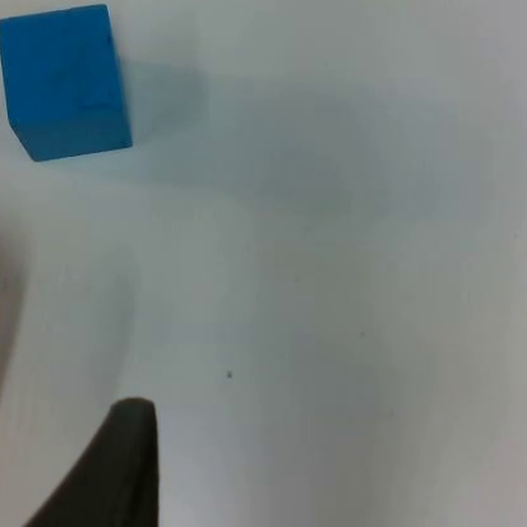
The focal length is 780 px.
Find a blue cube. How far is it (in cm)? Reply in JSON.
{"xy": [63, 79], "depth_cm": 33.8}
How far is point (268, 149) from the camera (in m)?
0.38
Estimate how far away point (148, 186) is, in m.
0.38
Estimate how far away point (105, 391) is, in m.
0.35
